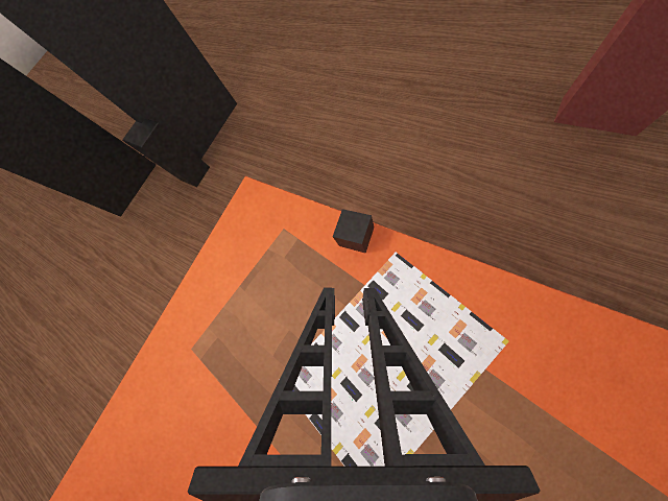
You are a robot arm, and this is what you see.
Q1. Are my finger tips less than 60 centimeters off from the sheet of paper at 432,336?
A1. yes

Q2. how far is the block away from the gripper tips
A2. 28.2 centimeters

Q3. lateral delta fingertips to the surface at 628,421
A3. right: 35.7 centimeters

